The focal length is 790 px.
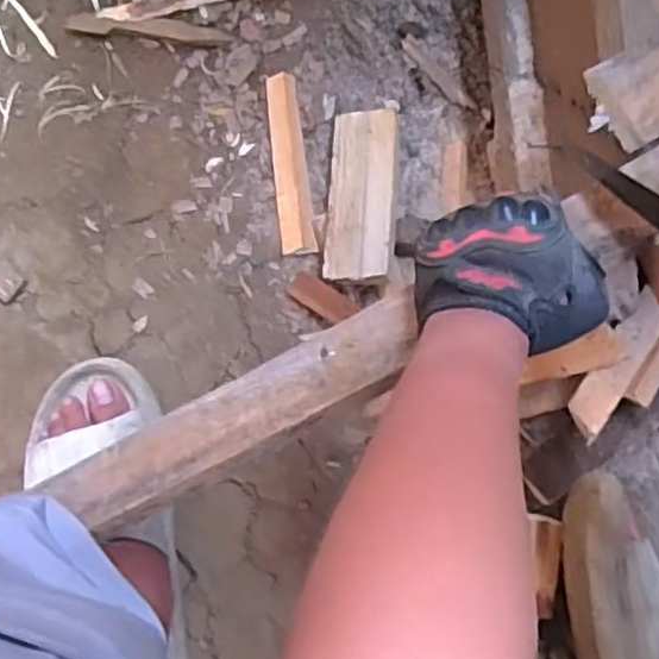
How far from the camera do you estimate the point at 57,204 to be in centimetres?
75.4

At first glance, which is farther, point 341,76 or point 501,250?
point 341,76

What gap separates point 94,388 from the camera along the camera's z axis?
683 mm

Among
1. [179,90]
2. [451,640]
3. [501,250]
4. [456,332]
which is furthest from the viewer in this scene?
[179,90]

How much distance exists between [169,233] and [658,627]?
52.6 centimetres

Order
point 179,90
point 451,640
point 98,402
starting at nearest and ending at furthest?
point 451,640, point 98,402, point 179,90

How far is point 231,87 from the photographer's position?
0.769 metres

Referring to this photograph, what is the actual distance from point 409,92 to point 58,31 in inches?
14.12

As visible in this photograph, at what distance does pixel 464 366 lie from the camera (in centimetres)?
37.4

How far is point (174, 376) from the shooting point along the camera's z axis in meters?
0.723

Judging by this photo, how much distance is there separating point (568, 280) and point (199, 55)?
482mm

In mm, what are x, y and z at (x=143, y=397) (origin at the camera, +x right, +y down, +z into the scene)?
(-162, 59, 684)

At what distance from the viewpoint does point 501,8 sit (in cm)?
68.9

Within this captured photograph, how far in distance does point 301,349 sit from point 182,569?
0.272 metres

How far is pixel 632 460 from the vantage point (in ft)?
2.357

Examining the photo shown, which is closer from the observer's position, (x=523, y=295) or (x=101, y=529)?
(x=523, y=295)

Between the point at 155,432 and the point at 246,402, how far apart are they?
0.219 ft

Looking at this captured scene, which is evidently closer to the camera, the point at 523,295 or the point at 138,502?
the point at 523,295

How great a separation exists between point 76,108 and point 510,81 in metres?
0.417

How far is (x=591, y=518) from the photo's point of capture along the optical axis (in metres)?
0.598

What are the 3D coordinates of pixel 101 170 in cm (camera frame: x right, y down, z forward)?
(-22.2, -15.5, 76.0)

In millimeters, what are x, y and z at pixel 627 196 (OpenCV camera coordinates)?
(189, -84, 499)

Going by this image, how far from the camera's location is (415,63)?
776mm
